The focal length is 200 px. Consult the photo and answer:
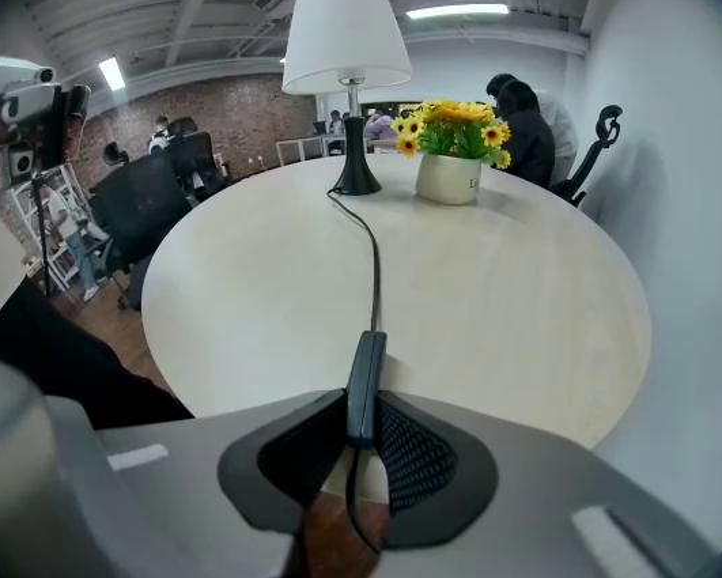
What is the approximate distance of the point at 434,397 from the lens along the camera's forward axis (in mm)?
103

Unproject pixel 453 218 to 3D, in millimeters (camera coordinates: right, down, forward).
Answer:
(133, -103, 273)

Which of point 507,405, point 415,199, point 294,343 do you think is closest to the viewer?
point 507,405

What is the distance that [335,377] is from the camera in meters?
0.115

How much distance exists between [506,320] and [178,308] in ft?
0.962

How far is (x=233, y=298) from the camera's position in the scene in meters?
0.171

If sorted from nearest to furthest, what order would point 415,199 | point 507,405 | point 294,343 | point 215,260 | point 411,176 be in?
point 507,405, point 294,343, point 215,260, point 415,199, point 411,176

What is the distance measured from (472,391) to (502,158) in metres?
0.385

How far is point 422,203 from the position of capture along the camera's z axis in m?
0.317

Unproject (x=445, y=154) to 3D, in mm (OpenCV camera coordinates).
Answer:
(135, -220, 284)

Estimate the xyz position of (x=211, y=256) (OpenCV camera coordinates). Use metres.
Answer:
(-0.193, -0.042, 0.231)

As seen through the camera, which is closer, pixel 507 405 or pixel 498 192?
pixel 507 405

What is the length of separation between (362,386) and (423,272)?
121mm

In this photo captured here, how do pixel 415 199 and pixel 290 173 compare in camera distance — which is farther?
pixel 290 173

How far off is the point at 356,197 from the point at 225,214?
0.256 meters

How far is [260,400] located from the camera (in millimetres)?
104

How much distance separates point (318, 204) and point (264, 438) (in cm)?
33.6

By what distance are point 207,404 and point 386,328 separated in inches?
5.06

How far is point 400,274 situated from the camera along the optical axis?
0.185m

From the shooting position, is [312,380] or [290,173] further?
[290,173]

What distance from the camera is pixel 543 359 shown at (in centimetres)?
10.9

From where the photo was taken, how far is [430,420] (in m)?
0.070

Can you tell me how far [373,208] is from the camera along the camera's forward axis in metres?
0.305
